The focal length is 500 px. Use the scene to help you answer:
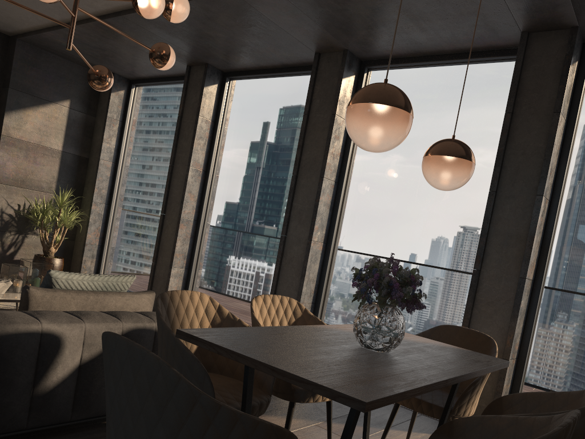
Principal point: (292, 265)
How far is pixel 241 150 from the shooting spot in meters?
5.82

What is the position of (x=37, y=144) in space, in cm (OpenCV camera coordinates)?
(-337, -160, 667)

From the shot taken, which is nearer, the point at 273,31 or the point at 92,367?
the point at 92,367

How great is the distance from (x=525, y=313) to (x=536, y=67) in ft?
5.97

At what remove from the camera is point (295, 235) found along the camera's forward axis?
492 centimetres

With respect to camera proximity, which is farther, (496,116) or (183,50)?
(183,50)

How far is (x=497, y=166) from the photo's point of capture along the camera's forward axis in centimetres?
379

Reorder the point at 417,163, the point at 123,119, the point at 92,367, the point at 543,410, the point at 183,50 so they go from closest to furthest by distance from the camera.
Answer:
1. the point at 543,410
2. the point at 92,367
3. the point at 417,163
4. the point at 183,50
5. the point at 123,119

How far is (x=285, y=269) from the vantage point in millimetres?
4960

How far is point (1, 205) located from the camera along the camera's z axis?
645cm

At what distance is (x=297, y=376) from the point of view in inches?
56.9

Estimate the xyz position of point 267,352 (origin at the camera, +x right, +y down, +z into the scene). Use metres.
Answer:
(-0.08, 0.29, 1.67)

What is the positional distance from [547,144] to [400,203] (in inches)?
51.8

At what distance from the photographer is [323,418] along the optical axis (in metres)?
3.46

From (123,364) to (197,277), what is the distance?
491cm

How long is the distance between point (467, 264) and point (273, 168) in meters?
2.37

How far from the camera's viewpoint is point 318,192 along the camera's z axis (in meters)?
4.76

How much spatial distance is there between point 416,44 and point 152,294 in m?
3.07

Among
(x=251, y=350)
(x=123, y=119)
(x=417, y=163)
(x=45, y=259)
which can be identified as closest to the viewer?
(x=251, y=350)

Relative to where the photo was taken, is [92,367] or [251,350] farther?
[92,367]

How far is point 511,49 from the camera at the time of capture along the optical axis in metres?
4.05

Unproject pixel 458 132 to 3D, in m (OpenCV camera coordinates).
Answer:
(1.41, -1.14, 4.30)

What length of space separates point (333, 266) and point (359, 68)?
1.92 meters
